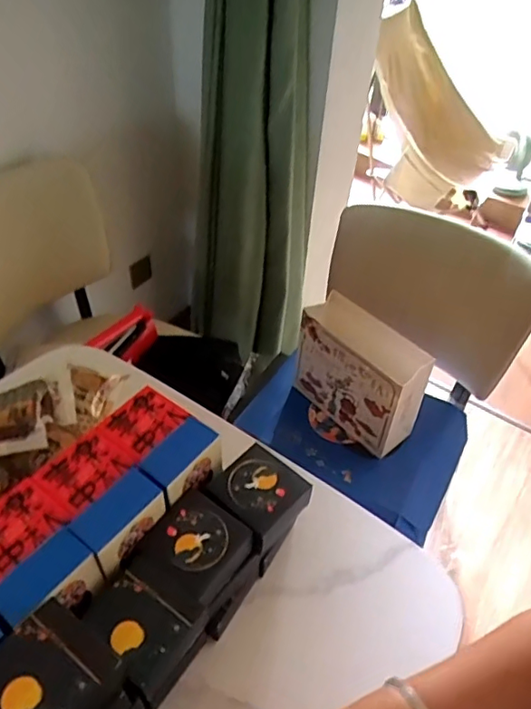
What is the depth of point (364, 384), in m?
1.105
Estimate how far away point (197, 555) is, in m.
0.548
